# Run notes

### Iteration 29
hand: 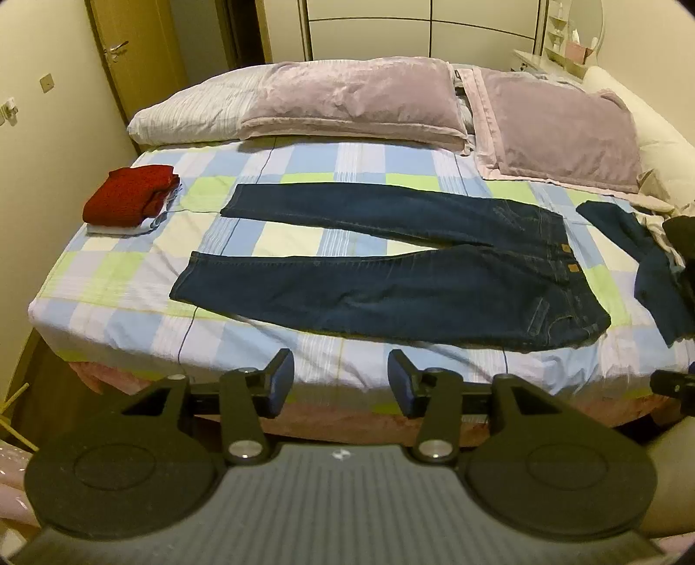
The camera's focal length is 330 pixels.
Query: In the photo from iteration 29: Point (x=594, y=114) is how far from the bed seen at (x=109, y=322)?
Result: Looks like 1.610 metres.
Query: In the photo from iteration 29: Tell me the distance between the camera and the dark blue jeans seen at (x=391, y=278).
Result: The camera is 0.606 metres from the dark blue jeans seen at (x=391, y=278).

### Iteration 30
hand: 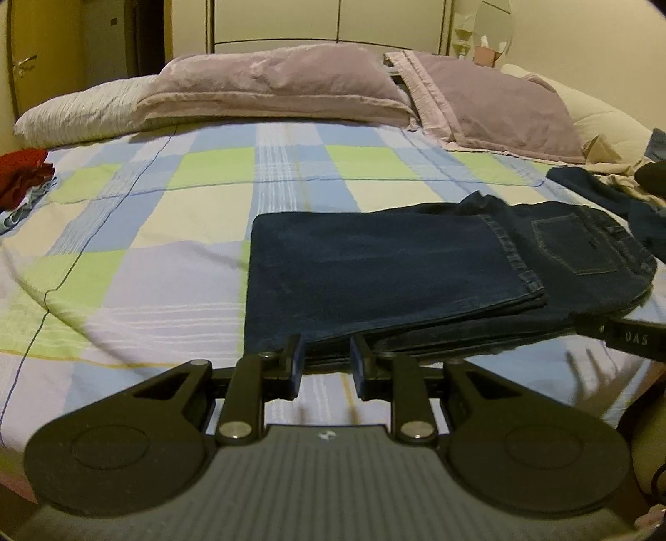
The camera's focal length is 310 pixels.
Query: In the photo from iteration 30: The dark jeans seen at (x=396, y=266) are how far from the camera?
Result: Close to 0.276 metres.
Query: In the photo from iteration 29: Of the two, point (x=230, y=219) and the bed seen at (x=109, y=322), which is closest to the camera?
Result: The bed seen at (x=109, y=322) is closest.
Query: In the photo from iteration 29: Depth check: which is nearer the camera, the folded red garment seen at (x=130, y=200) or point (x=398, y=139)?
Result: The folded red garment seen at (x=130, y=200) is nearer.
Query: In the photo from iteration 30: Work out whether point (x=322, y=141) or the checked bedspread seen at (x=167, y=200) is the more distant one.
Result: It's point (x=322, y=141).
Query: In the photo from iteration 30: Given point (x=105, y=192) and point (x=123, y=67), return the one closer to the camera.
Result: Point (x=105, y=192), it seems.
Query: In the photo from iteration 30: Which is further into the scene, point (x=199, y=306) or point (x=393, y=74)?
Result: That's point (x=393, y=74).
